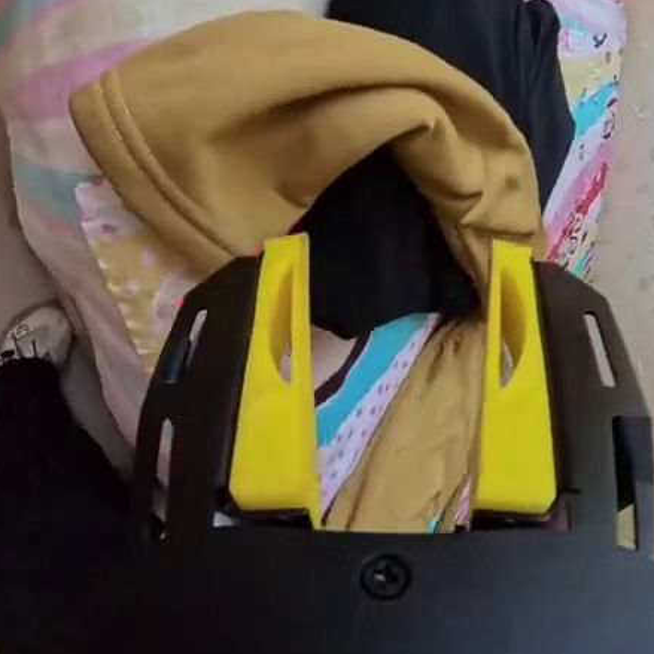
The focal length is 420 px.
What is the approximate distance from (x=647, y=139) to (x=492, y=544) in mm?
1866

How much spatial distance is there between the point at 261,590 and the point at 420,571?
22mm

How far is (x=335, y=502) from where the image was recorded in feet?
1.50

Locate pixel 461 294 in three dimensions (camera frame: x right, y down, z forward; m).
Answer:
(0.137, -0.031, 0.419)

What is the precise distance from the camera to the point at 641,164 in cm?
130.4

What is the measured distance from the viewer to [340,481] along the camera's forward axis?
0.46m

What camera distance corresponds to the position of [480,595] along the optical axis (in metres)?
0.05

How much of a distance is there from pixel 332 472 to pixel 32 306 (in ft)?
2.14

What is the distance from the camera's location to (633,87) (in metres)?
1.16

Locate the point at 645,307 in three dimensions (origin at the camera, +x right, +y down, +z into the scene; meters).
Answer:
(1.455, -0.032, 1.586)

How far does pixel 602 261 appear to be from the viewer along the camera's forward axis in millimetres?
1635

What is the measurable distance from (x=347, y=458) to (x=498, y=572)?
1.394 ft

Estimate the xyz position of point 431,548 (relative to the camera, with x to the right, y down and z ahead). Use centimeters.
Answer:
(1.3, 3.2, 5.5)

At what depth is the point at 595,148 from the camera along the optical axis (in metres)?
1.12

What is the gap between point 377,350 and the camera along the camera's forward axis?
1.420 ft

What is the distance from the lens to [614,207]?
1.48m
